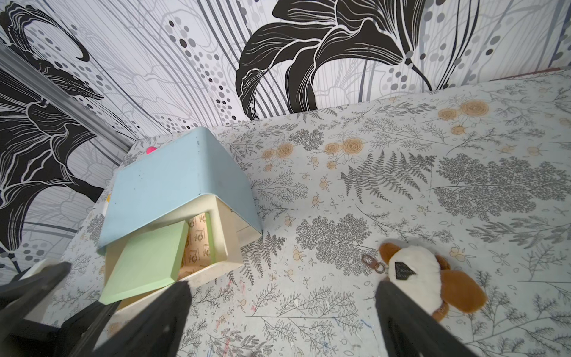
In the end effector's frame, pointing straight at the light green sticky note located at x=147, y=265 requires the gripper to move down.
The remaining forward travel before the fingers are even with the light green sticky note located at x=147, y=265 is 0.096 metres.
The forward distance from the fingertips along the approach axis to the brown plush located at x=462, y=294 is 0.083 metres.
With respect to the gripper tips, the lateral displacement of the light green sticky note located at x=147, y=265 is 0.153 metres to the left.
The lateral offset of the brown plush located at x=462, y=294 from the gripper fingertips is 0.198 metres to the right.
